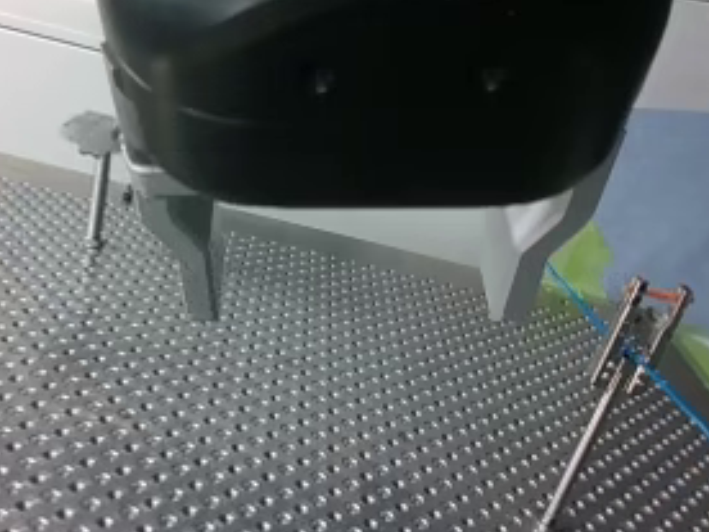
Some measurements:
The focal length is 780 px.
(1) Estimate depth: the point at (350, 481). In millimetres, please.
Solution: The depth is 465 millimetres.
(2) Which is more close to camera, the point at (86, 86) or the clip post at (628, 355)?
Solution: The clip post at (628, 355) is closer.
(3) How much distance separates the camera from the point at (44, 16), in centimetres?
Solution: Close to 121.8 centimetres.
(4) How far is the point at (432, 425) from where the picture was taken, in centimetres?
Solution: Around 54.6 centimetres.
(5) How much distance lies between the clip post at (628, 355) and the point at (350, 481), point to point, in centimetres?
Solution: Roughly 17.2 centimetres.
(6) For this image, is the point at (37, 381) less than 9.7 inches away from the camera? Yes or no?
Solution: No.
